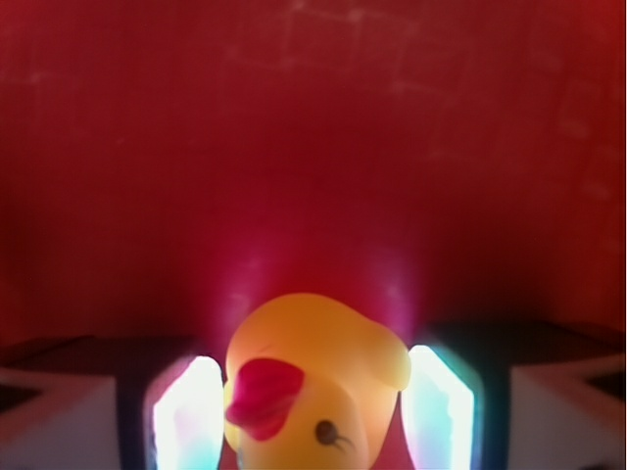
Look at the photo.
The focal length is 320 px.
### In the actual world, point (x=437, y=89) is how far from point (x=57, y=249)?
roughly 3.0 inches

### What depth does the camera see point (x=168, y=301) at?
2.5 inches.

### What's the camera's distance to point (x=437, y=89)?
Its depth is about 2.0 inches.

